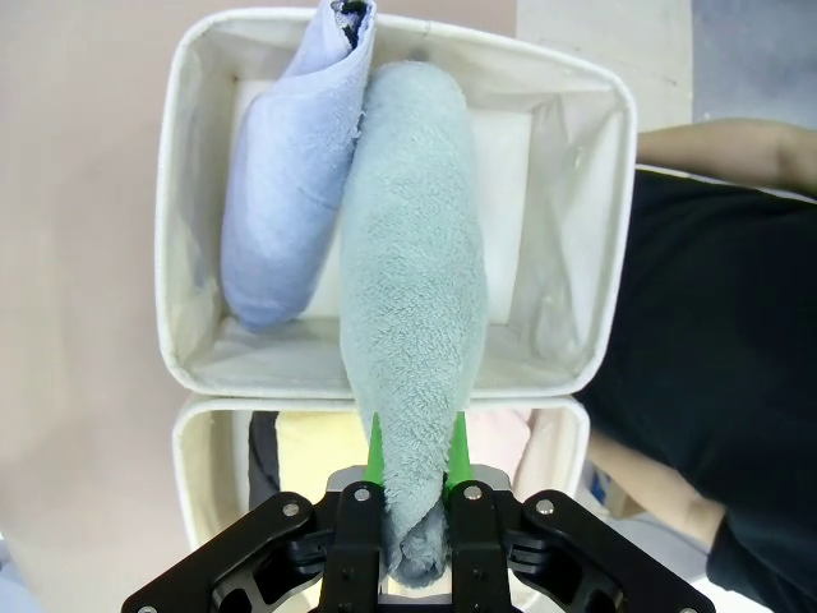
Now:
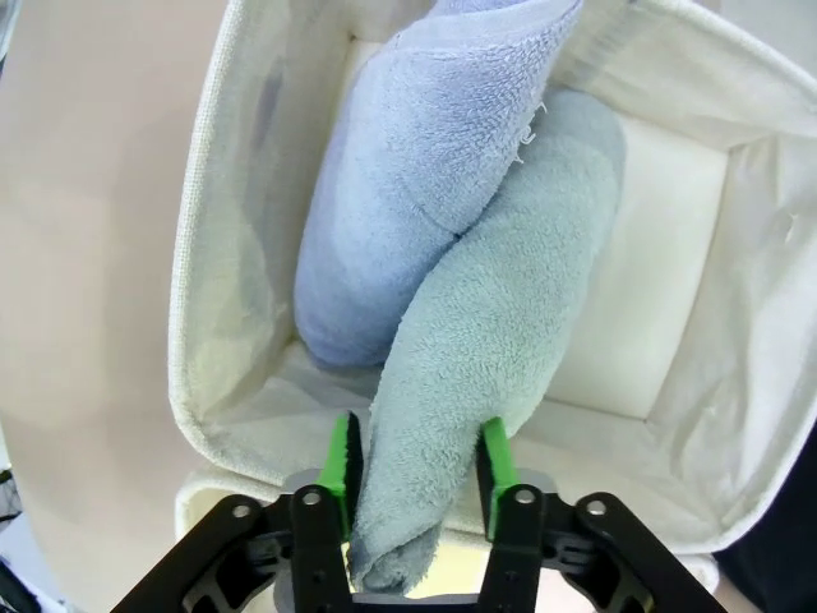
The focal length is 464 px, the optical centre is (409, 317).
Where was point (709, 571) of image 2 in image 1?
[574, 408]
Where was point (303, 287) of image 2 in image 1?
[230, 268]
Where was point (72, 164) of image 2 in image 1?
[15, 213]
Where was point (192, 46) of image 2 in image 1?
[108, 100]
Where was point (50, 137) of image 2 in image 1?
out of view
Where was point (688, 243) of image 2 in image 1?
[509, 186]
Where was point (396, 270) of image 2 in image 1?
[296, 236]
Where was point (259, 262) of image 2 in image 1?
[198, 253]
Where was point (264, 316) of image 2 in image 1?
[206, 293]
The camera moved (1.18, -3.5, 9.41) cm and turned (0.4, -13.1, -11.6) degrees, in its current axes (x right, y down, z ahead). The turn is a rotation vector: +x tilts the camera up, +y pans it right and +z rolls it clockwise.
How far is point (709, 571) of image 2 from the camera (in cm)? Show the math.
In image 1: (574, 408)
Lens distortion: too large to triangulate
Estimated depth ≈ 17.4 cm
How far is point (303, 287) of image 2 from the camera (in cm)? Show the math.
In image 1: (230, 268)
Lens distortion: too large to triangulate
Estimated depth ≈ 23.8 cm
